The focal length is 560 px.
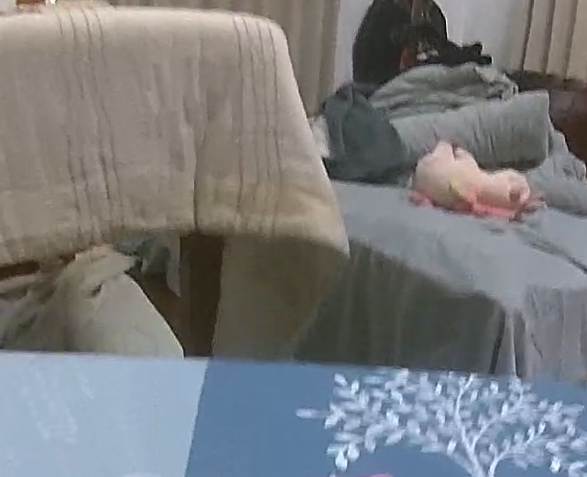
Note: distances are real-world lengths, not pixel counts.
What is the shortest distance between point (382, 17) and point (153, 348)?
225.9 cm

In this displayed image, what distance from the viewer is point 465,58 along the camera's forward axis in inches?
69.49

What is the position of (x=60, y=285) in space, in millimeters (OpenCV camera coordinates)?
(-813, 126, 1854)

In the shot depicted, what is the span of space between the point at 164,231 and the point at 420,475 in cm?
45.2

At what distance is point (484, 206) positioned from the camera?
4.015 ft

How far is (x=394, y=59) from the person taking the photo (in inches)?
115.19

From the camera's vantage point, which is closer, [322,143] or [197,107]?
[197,107]

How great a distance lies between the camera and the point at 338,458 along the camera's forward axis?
1.000ft

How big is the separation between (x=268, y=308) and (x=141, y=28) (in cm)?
38.1

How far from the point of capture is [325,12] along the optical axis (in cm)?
284.0

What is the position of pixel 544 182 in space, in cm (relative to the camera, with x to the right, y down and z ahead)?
(75.0, -20.5, 160.0)

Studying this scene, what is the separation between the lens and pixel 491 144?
1.610 m

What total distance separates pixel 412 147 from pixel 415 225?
67.7 centimetres

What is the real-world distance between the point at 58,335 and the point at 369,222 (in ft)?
3.163

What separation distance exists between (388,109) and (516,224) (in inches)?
30.57

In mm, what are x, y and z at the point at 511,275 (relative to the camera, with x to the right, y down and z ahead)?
(354, 48, 872)

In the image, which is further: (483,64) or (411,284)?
(483,64)

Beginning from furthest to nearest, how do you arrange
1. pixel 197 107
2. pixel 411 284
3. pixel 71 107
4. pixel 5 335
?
1. pixel 5 335
2. pixel 411 284
3. pixel 197 107
4. pixel 71 107

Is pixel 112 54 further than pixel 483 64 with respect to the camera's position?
No

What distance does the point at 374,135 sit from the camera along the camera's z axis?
1.709m

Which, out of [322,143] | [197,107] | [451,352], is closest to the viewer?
[197,107]

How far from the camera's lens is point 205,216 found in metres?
0.671

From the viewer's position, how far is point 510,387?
15.58 inches
